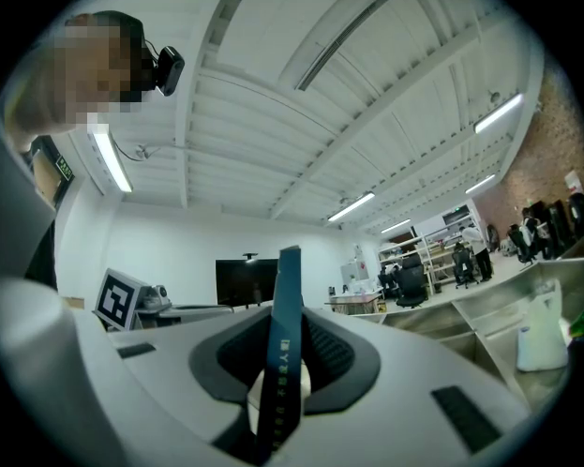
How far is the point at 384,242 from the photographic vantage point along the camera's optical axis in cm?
528.9

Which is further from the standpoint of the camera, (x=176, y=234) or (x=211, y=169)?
(x=176, y=234)

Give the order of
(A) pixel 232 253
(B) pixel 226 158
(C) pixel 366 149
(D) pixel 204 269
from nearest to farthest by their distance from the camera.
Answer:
(B) pixel 226 158 < (C) pixel 366 149 < (D) pixel 204 269 < (A) pixel 232 253

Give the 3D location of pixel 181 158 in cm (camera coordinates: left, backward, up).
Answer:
(138.2, -139.0, 94.2)

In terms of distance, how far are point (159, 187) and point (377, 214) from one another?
550.0 cm

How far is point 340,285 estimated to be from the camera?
3.78m

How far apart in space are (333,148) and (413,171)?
6.301 ft

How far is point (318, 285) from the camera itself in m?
3.40

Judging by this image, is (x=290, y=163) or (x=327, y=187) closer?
(x=290, y=163)

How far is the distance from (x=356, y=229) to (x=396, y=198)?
1839mm

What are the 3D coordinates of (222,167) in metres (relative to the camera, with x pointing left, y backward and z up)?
(1.036, -1.895, 0.995)

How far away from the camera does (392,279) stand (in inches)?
160.04

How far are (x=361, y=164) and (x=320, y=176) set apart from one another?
2.532ft

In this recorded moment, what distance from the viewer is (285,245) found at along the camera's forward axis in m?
3.33

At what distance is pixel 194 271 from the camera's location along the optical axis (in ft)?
7.12

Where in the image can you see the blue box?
(282,352)

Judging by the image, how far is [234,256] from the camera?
8.682ft

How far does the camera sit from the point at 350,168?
2.31 meters
